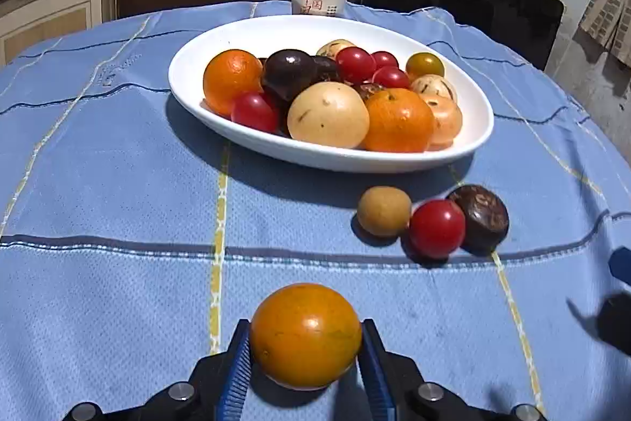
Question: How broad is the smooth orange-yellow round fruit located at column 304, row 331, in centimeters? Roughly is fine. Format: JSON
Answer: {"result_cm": 4}

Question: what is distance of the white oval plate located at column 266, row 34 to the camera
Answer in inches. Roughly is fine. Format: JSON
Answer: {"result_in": 11}

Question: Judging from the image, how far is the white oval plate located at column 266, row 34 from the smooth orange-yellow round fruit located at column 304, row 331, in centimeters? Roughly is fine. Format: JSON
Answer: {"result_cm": 30}

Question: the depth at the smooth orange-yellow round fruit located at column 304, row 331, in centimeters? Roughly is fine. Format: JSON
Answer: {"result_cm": 10}

